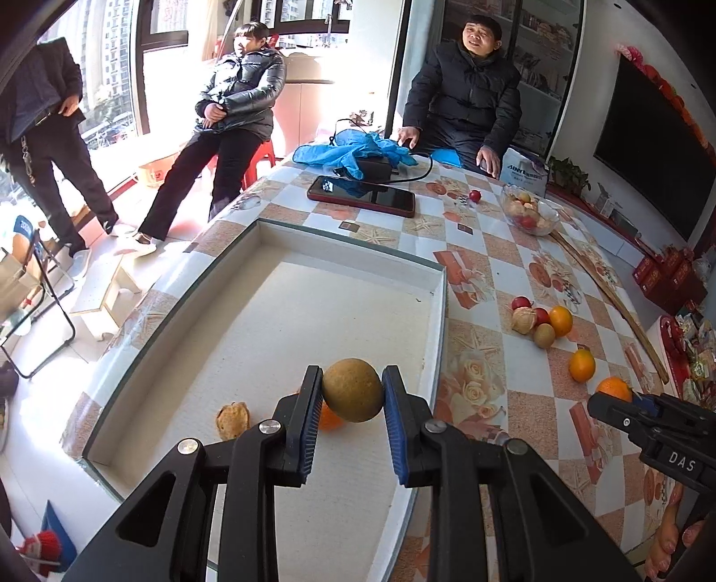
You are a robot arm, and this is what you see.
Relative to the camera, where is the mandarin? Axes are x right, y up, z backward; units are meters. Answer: [-0.013, -0.071, -0.159]
